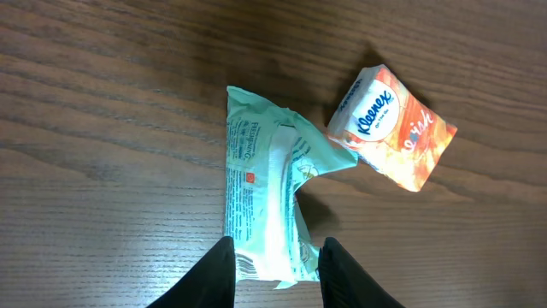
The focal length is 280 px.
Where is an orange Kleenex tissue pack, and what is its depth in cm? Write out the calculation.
Location: (393, 128)
Opposite edges: (346, 94), (439, 158)
Size in pixels = √((439 − 346)² + (158 − 94)²) = 113 px
True size ≈ 7.3 cm
Distance from the camera = focal length × true size ÷ size in pixels = 280 × 7.3 ÷ 113 = 18.1 cm
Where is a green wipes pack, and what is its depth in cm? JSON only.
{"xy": [260, 197], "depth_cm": 14.0}
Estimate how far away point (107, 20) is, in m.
0.15
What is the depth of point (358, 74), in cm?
18.9
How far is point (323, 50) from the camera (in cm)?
18.0
